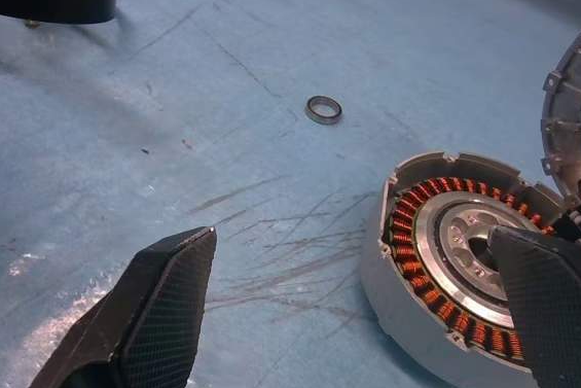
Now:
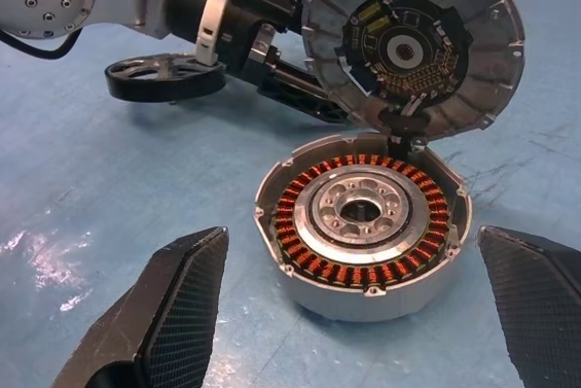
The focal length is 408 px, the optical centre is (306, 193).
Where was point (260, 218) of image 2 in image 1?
moved
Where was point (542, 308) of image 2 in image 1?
on the gripper
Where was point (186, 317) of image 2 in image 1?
on the gripper
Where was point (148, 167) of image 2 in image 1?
out of view
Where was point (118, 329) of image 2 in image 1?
on the gripper
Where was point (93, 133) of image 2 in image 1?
out of view
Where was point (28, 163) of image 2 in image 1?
out of view
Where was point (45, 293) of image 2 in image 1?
out of view
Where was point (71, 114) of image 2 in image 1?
out of view
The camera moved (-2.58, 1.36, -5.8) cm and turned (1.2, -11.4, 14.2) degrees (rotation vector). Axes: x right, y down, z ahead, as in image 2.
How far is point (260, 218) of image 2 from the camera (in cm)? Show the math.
In image 1: it moved, so can't triangulate
Depth ~ 18.5 cm
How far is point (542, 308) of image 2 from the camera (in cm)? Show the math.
In image 1: it moves with the camera, so can't triangulate
Depth ~ 7.9 cm
